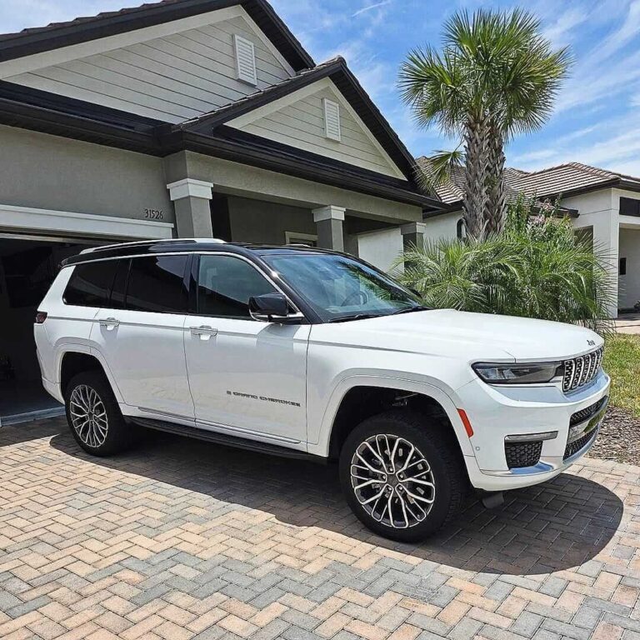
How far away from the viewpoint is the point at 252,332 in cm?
386

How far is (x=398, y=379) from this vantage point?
322cm

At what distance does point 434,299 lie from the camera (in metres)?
6.80

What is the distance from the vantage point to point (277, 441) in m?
3.78

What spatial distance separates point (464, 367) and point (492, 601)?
125 centimetres

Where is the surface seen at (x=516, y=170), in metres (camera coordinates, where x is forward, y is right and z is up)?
(24.78, 9.34, 7.12)

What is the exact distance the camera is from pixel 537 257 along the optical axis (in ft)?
21.9

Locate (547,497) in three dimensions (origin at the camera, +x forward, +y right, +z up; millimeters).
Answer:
(3992, 1740, -1363)

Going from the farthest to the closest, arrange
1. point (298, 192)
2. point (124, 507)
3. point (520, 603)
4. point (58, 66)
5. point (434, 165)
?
point (434, 165) > point (298, 192) > point (58, 66) > point (124, 507) > point (520, 603)

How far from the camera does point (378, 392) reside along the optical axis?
3.52m

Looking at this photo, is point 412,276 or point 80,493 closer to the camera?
point 80,493

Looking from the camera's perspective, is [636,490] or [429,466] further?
[636,490]

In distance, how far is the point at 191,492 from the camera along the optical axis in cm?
428

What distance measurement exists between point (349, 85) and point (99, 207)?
6.73 meters

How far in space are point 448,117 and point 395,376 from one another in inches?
381

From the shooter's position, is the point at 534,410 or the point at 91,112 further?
the point at 91,112

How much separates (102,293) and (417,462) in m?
3.50

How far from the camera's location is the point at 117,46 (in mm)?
7980

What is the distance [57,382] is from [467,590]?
4435 mm

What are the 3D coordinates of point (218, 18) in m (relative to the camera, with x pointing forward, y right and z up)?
(9.86, -1.92, 5.70)

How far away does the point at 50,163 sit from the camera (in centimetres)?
641

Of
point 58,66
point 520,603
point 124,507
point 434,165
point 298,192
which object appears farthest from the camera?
point 434,165

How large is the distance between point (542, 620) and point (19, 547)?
3256 mm
